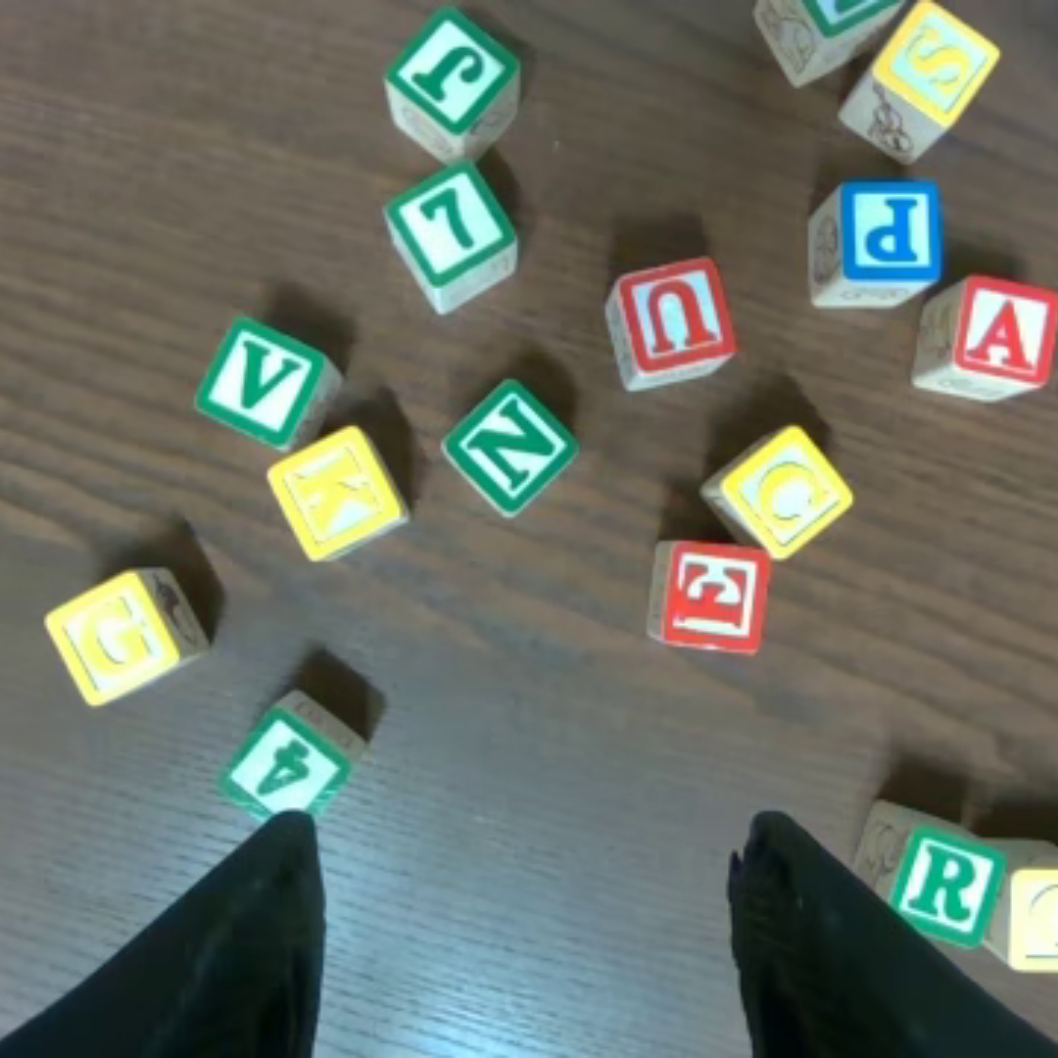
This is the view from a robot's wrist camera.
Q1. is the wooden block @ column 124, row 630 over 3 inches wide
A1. no

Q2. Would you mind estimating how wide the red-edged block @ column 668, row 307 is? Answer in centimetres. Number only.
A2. 3.5

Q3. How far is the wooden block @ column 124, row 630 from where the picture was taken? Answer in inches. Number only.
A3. 10.7

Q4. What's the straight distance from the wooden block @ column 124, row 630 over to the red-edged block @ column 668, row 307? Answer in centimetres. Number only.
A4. 18.3

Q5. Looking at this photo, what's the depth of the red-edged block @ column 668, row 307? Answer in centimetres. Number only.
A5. 28.0

